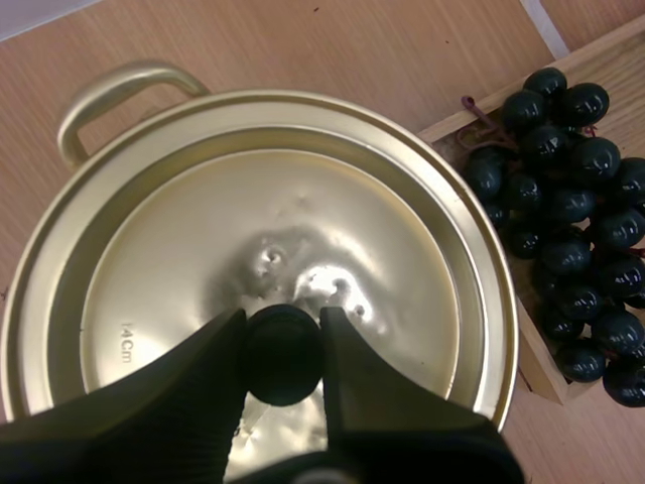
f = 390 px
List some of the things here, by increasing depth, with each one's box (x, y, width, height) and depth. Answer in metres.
- gold metal pot: [0, 63, 517, 414]; 0.141 m
- dark grape bunch: [463, 68, 182, 339]; 0.181 m
- wooden tray: [418, 16, 227, 388]; 0.243 m

